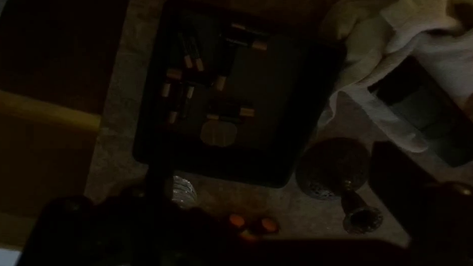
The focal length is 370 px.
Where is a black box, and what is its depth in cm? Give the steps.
Position in the image: (297, 94)
Endpoints: (146, 76), (318, 118)
Span in pixels = √((318 − 146)² + (118 − 76)²) = 177 px
Actual span ≈ 17.6 cm
Depth = focal length × actual span / span in pixels = 370 × 17.6 / 177 = 36.8 cm
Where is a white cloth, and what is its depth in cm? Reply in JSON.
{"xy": [423, 33], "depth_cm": 32.1}
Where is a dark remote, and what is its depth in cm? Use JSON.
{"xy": [433, 112], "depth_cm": 37.7}
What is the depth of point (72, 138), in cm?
89.1
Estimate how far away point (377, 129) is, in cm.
43.6
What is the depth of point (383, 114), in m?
0.408
